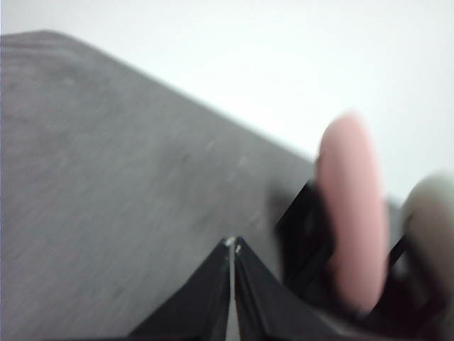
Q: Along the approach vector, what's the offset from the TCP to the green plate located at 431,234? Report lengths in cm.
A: 20.5 centimeters
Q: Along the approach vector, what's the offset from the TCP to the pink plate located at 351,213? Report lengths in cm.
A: 15.2 centimeters
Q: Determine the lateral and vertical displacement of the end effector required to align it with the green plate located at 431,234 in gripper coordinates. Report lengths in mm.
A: right by 218 millimeters, down by 120 millimeters
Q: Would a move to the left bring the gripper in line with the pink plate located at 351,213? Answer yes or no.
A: no
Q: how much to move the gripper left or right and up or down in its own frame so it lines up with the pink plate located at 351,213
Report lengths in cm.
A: right by 10.5 centimeters, down by 6.6 centimeters
